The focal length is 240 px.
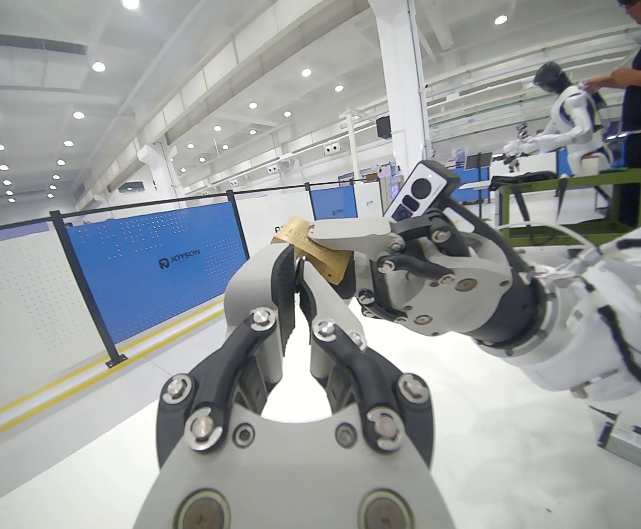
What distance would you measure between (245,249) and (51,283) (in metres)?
1.624

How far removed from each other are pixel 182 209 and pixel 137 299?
2.842 ft

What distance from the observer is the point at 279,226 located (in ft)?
10.377

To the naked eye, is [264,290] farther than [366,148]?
No

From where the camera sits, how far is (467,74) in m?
4.372

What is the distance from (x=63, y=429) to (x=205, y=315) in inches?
49.09

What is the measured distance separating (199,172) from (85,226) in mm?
5979

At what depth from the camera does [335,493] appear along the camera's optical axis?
0.170 feet

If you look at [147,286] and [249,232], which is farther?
[249,232]

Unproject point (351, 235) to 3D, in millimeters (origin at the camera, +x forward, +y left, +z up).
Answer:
(138, -27, 18)

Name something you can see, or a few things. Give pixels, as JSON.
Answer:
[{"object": "key", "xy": [300, 268]}]

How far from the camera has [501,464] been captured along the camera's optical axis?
23.9cm

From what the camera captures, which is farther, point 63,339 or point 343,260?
point 63,339

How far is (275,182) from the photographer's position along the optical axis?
674.8 centimetres

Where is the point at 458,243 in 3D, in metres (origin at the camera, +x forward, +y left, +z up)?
(0.132, -0.088, 0.013)

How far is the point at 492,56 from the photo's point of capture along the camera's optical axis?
13.129ft

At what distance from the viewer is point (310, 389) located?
0.399 metres

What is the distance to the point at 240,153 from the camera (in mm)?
6657
